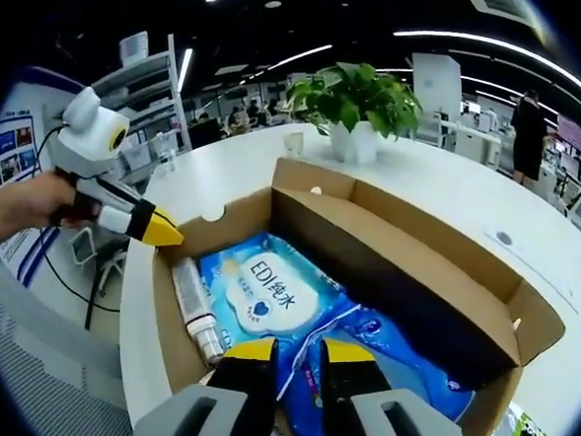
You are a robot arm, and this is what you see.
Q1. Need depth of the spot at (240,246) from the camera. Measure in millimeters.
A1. around 248 millimeters

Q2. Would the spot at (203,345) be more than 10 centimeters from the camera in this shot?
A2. yes

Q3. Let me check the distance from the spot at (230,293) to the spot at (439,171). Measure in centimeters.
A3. around 63.4 centimeters

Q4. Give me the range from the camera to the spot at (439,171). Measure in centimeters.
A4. around 50.3 centimeters

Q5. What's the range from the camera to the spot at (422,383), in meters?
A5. around 0.075 meters

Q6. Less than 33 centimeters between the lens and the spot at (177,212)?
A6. no

